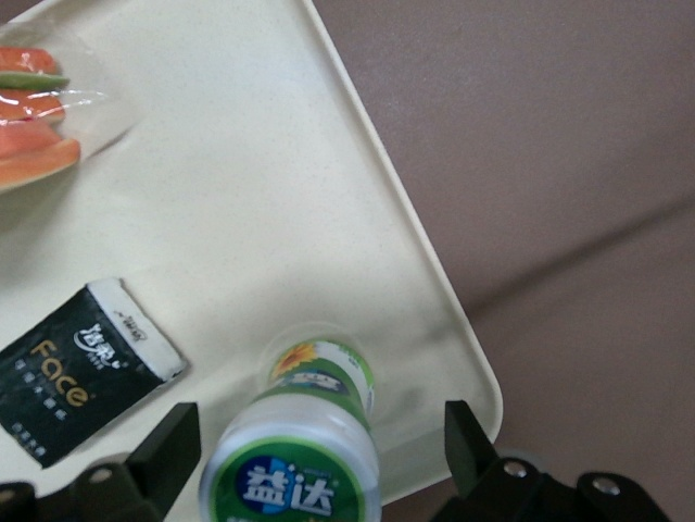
Query: Looking at this photo, what's the depth of pixel (74, 355)?
Result: 18 cm
Query: Quick one: pixel (366, 241) nearer the lens than pixel (250, 471)?
Result: No
Query: What distance is pixel (122, 288) from the camera at?
Result: 20 cm
Query: What distance separates pixel (302, 240) from the camera?
Result: 19 cm
Query: Tell me how far into the scene pixel (76, 90) sits, measured from the camera.
Result: 19 cm
Query: How much distance separates the camera from pixel (167, 83)?
Result: 19 cm
